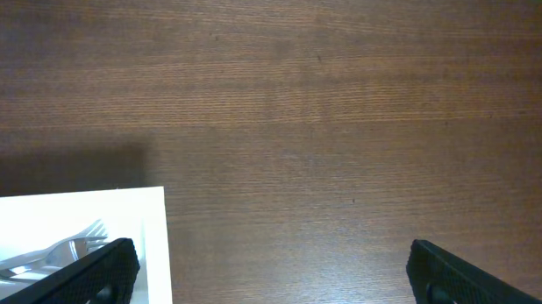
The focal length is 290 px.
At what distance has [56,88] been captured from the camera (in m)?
0.280

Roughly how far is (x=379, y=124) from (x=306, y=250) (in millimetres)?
157

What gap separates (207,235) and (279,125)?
134mm

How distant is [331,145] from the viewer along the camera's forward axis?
12.04 inches

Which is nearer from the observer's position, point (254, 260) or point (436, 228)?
point (254, 260)

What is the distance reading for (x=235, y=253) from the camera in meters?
0.290

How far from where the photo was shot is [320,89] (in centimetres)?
30.8

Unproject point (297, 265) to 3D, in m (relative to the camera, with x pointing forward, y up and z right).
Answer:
(0.295, -0.118, 0.028)

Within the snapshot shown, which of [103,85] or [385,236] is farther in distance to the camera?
[385,236]

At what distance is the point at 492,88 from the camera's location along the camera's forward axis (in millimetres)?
329

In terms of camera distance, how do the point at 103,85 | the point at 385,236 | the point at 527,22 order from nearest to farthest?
the point at 103,85 < the point at 385,236 < the point at 527,22

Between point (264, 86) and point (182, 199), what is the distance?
0.473 feet

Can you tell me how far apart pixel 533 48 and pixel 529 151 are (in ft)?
0.405

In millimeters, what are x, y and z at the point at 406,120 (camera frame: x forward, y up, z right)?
(316, 35, 151)

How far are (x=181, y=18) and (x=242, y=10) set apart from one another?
66mm

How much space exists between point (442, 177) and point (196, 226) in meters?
0.272

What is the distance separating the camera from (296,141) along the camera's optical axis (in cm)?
30.2

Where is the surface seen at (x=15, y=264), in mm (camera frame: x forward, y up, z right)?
(263, -105, -238)

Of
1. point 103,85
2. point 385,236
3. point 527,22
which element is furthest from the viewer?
point 527,22

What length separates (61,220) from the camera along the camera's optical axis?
271 mm

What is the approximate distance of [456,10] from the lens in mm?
330

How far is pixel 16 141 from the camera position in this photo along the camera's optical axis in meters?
0.274
